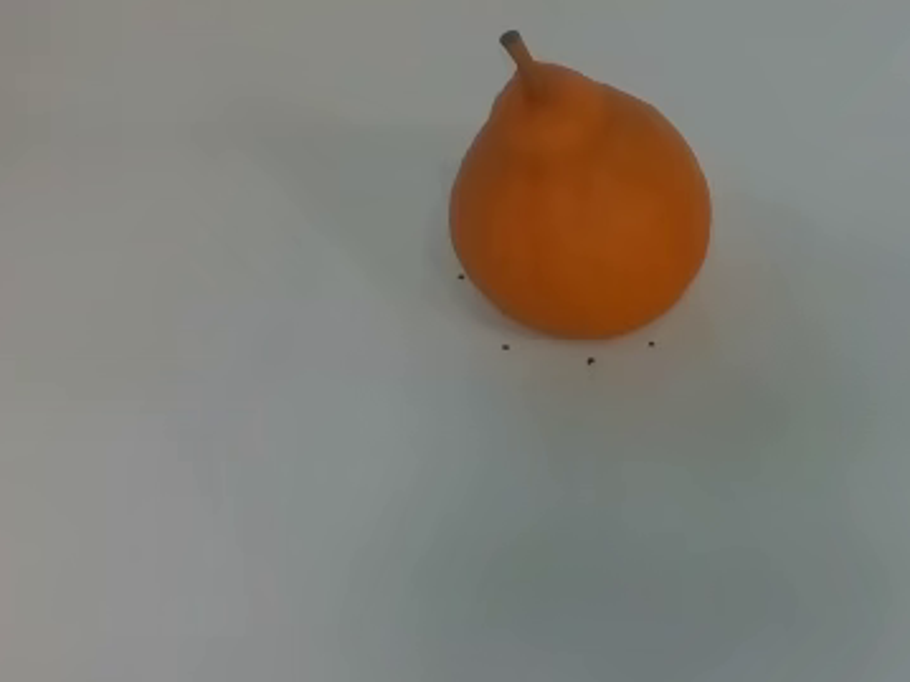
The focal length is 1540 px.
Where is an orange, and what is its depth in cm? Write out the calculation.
Position in the image: (581, 204)
Edge pixels: (467, 151), (696, 275)
Apparent size = √((696 − 467)² + (275 − 151)²) = 260 px
Real size ≈ 8.0 cm
Depth = focal length × real size ÷ apparent size = 1540 × 8.0 ÷ 260 = 47.4 cm
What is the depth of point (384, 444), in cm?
45.0
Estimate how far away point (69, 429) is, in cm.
45.4
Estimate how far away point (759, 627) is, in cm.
40.8
